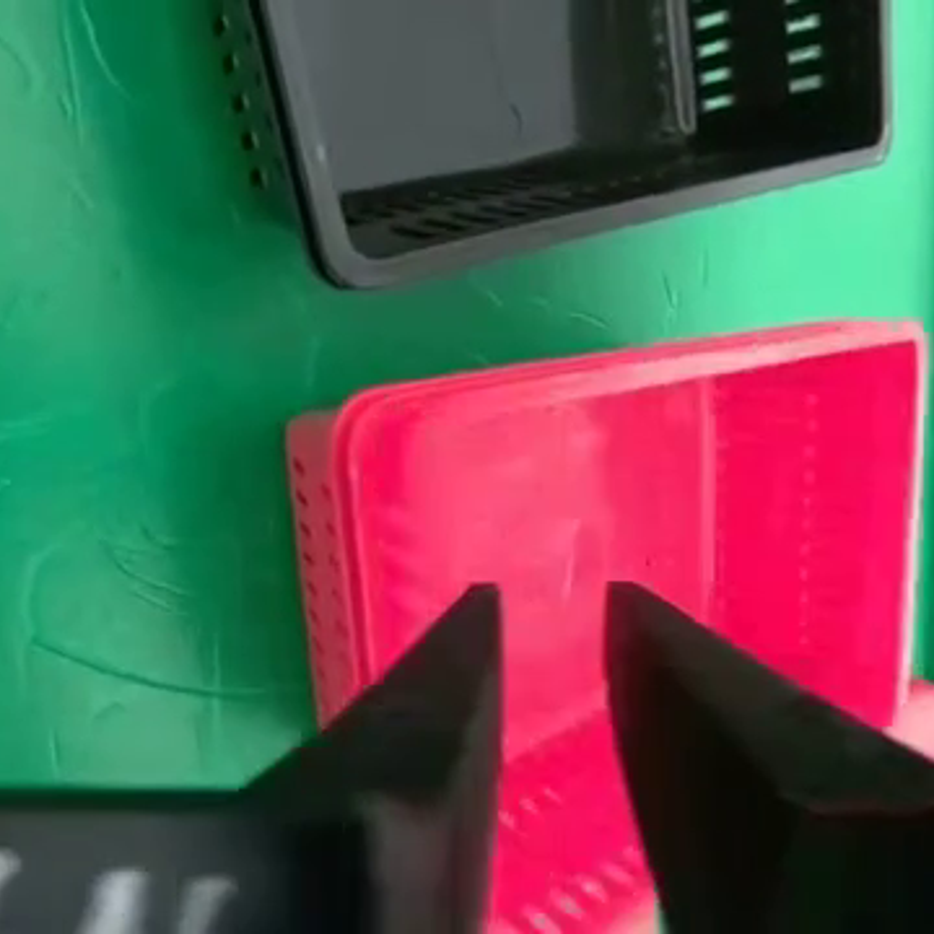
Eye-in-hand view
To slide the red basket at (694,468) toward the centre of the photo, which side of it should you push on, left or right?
right
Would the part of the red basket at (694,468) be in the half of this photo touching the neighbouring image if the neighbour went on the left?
no
